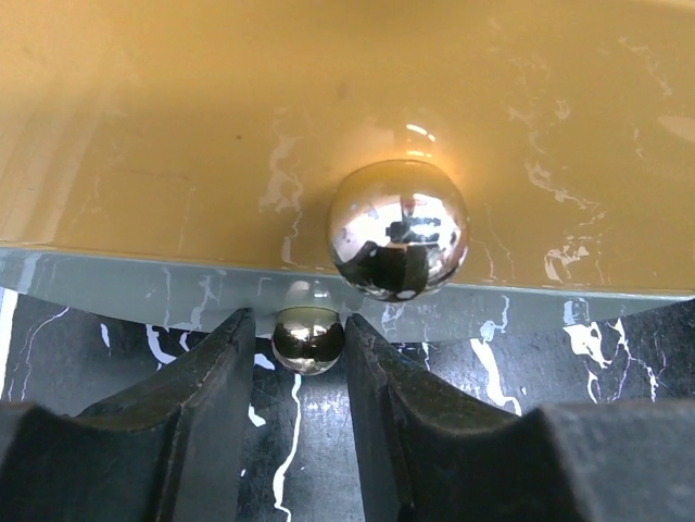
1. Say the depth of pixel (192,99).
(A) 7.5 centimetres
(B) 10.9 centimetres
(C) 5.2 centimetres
A
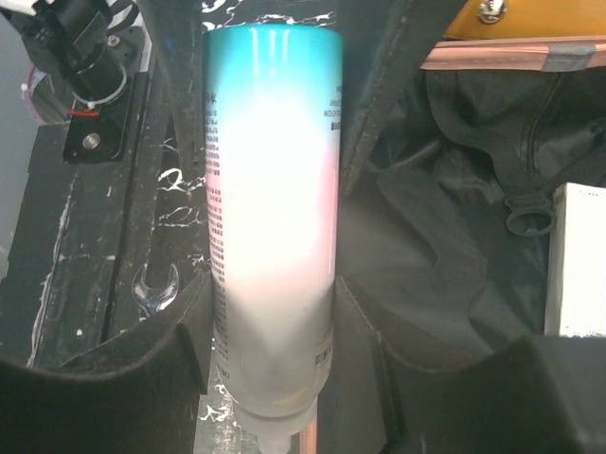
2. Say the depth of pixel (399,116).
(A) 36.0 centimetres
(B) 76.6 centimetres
A
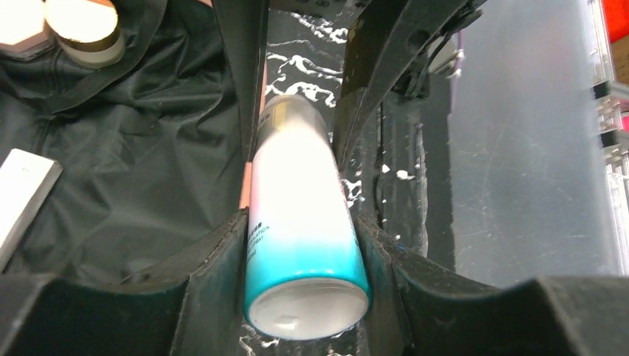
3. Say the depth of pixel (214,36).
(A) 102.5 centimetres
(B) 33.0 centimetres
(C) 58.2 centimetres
B
